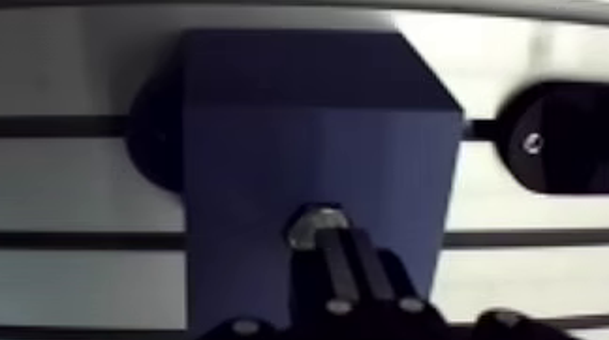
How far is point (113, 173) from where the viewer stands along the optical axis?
26.3 cm

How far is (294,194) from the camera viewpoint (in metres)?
0.19

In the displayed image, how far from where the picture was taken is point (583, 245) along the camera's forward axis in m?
0.31

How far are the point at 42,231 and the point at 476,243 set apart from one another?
180mm

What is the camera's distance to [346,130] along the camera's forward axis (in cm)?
18.8

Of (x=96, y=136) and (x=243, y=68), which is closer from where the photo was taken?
(x=243, y=68)

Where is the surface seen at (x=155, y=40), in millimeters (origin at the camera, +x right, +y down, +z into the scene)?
(-50, -45, 240)

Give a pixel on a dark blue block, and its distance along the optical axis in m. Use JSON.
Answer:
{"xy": [305, 138], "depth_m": 0.187}

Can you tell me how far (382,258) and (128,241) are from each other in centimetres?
14.5

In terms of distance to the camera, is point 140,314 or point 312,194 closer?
point 312,194

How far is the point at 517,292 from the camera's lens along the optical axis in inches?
12.34

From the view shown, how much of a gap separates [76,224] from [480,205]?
16.2 centimetres

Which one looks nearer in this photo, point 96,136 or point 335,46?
point 335,46

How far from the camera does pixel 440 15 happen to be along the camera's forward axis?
0.815 ft

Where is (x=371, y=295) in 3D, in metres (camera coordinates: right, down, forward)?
(0.014, 0.025, 0.145)

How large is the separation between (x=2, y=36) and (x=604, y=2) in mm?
220

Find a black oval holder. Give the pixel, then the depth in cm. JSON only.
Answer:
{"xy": [606, 141], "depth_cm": 24.8}

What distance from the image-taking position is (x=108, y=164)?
0.26m

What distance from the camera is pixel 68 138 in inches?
10.02
